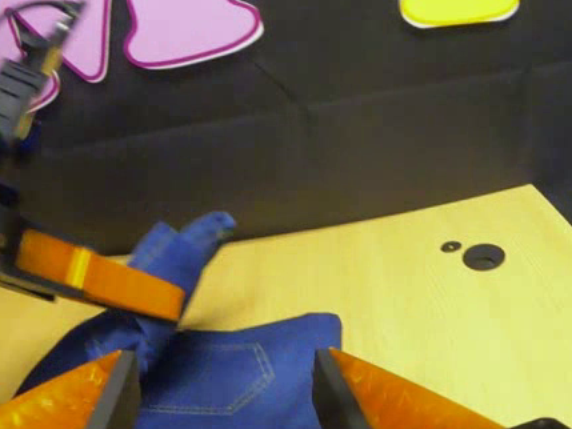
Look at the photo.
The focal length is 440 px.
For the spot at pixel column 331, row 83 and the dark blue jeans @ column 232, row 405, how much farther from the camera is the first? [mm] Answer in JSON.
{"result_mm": 68}
